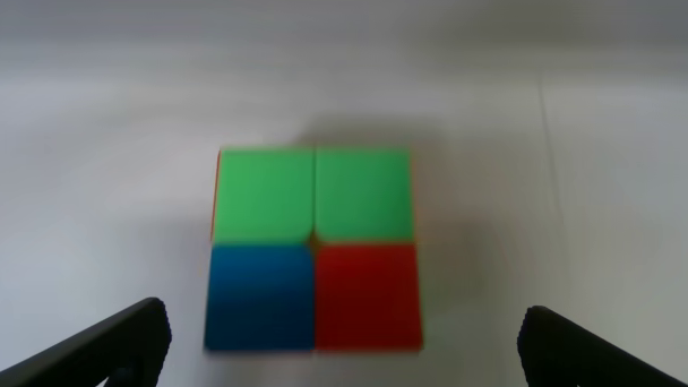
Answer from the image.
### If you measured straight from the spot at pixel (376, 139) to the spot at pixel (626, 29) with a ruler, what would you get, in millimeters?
Approximately 155 mm.

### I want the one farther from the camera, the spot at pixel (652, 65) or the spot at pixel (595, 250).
The spot at pixel (652, 65) is farther.

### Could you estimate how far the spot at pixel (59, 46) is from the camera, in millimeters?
It's 183 mm away.

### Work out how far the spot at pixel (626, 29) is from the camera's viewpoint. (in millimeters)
I'd estimate 200 mm.

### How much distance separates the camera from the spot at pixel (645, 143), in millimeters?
184 mm, roughly.

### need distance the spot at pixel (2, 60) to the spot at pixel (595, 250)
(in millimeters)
That's roughly 297 mm.

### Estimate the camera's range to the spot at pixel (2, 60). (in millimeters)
It's 180 mm away.

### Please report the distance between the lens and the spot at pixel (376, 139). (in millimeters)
It's about 178 mm away.

